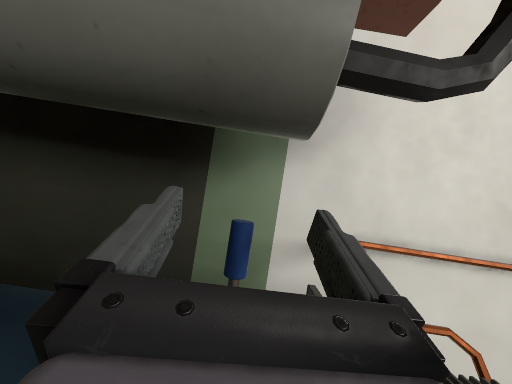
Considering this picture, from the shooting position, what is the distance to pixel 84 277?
2.58 inches

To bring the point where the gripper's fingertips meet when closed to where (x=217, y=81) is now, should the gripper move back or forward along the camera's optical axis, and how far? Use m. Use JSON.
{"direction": "forward", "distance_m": 0.161}

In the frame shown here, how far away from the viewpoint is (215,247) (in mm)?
807

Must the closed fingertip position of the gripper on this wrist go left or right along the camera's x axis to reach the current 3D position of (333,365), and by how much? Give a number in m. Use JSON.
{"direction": "right", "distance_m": 0.023}

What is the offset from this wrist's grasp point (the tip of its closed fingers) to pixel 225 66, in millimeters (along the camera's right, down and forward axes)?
(-38, -196, 145)

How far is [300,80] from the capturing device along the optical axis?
30.1 centimetres

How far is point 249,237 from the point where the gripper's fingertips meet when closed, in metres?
0.030

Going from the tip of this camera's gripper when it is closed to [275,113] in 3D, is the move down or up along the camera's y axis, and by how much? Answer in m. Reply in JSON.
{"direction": "up", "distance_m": 0.148}

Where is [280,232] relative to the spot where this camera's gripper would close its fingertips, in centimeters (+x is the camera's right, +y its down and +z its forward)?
(10.0, 14.0, 65.8)

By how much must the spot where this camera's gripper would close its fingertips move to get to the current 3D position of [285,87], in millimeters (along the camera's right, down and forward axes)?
(49, -171, 156)

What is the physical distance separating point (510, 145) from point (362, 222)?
0.664 metres

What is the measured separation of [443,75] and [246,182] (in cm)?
59.9

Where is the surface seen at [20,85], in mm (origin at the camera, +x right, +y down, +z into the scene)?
(-426, -193, 378)

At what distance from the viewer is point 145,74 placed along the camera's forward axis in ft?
1.044

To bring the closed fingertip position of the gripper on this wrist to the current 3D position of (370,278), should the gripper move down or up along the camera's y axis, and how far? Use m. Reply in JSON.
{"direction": "down", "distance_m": 0.021}

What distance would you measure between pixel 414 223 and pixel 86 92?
1066 mm

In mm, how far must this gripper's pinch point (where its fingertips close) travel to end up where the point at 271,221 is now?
668

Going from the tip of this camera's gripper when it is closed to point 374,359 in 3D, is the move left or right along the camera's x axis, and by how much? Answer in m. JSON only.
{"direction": "right", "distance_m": 0.034}

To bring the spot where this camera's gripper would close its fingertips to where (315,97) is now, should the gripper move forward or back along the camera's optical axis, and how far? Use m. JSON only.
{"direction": "forward", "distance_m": 0.162}

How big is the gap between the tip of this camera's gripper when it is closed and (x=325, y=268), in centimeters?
6.1
